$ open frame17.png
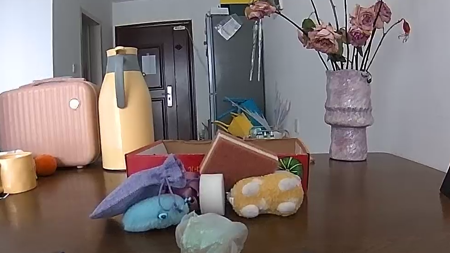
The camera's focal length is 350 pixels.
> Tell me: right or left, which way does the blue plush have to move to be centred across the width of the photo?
right
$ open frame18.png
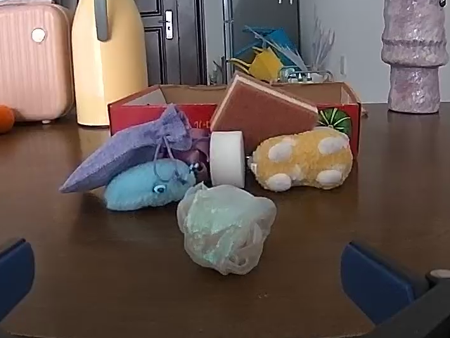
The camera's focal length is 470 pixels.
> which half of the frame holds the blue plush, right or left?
left
